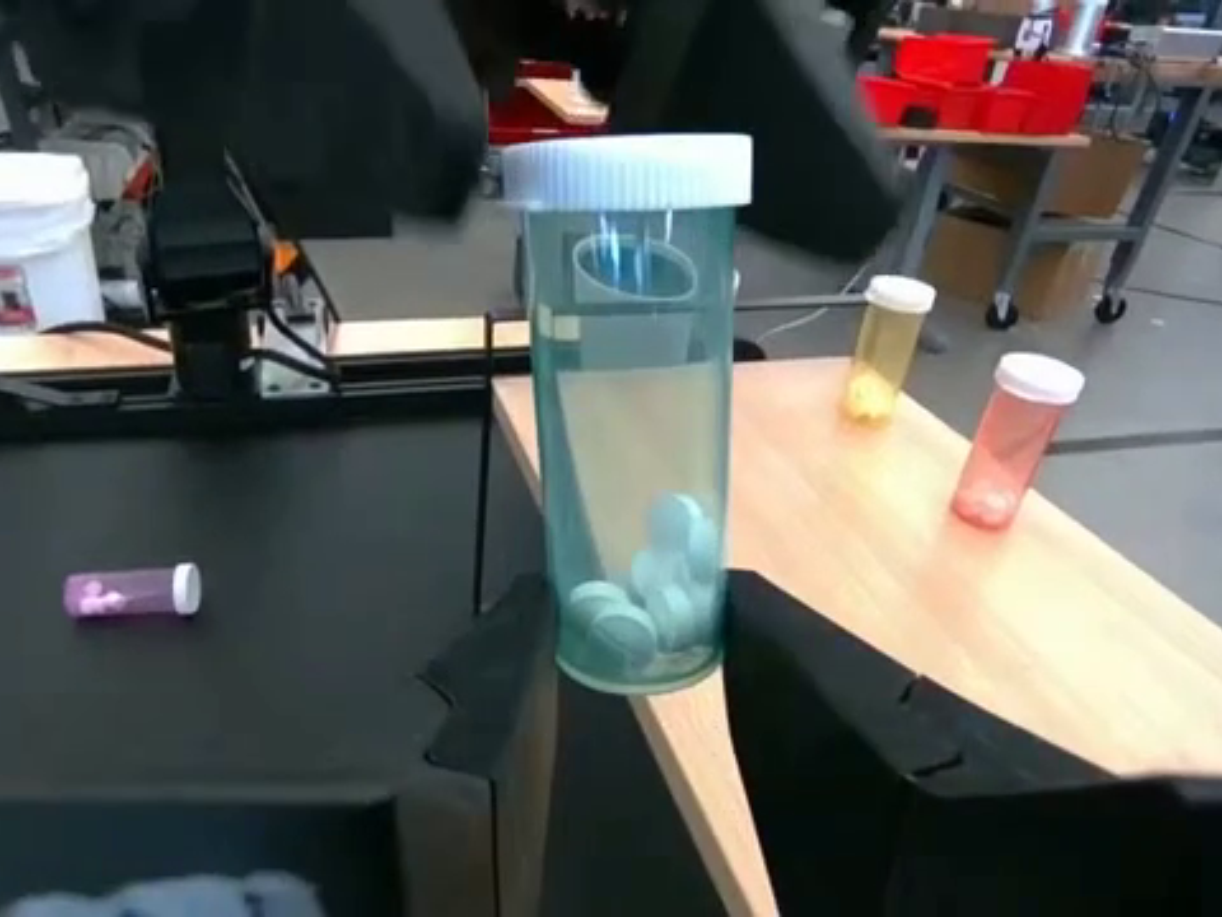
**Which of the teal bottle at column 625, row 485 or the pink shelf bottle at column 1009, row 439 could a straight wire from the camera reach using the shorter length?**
The teal bottle

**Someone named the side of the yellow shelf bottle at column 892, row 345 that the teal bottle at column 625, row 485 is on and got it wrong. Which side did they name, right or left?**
Right

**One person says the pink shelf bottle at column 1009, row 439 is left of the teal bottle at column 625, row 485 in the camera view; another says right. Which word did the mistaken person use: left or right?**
Left

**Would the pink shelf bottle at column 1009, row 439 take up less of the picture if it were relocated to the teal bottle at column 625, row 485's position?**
No

